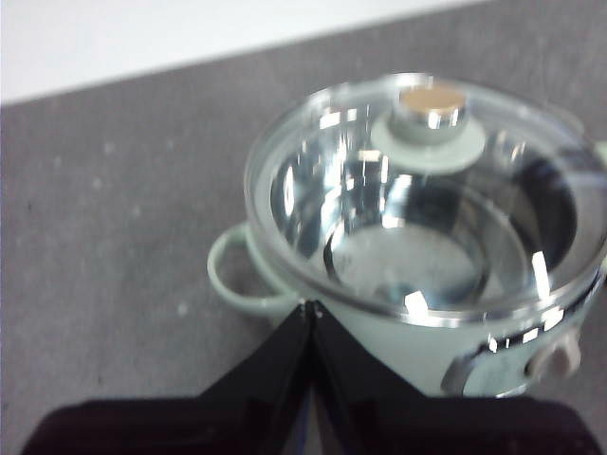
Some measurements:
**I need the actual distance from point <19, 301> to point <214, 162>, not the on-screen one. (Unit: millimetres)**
249 mm

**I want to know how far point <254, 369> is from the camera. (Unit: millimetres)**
89 mm

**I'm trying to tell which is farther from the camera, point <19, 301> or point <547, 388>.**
Point <19, 301>

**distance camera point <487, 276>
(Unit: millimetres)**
338 mm

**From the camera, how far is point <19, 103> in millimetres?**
656 mm

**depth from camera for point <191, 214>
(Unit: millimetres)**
472 mm

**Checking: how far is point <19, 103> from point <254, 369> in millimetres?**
745 mm

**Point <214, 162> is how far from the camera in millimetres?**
530 mm

